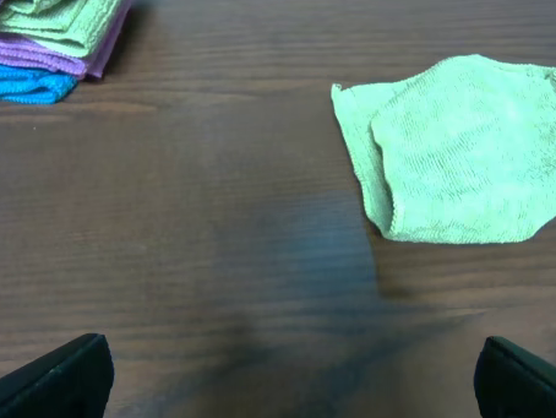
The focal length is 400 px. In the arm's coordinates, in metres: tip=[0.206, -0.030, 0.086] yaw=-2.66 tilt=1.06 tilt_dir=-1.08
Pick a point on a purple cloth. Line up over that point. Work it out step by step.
Purple cloth: at (9, 49)
Going straight down, the gripper lands at: (288, 416)
Error right in the picture ~ -0.185 m
Error up in the picture ~ 0.206 m
Picture right, in the arm's axes = (cos(yaw), sin(yaw)) = (cos(-2.66), sin(-2.66)) = (-0.886, -0.463)
Picture up, in the arm's axes = (-sin(yaw), cos(yaw)) = (0.463, -0.886)
Move = error right * picture right + error up * picture up = -0.185 * (-0.886, -0.463) + 0.206 * (0.463, -0.886) = (0.259, -0.097) m
New position = tip + move = (0.206, -0.030) + (0.259, -0.097) = (0.465, -0.127) m
Distance to move = sqrt(0.259**2 + (-0.097)**2) = 0.277 m
Lined up already (within 0.02 m)? 0.277 >= 0.02, so no
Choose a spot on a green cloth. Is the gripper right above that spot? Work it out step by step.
Green cloth: at (488, 140)
Going straight down, the gripper lands at: (288, 416)
Error right in the picture ~ 0.123 m
Error up in the picture ~ 0.156 m
Picture right, in the arm's axes = (cos(yaw), sin(yaw)) = (cos(-2.66), sin(-2.66)) = (-0.886, -0.463)
Picture up, in the arm's axes = (-sin(yaw), cos(yaw)) = (0.463, -0.886)
Move = error right * picture right + error up * picture up = 0.123 * (-0.886, -0.463) + 0.156 * (0.463, -0.886) = (-0.037, -0.195) m
New position = tip + move = (0.206, -0.030) + (-0.037, -0.195) = (0.169, -0.225) m
Distance to move = sqrt((-0.037)**2 + (-0.195)**2) = 0.198 m
Lined up (within 0.02 m)? 0.198 >= 0.02, so no
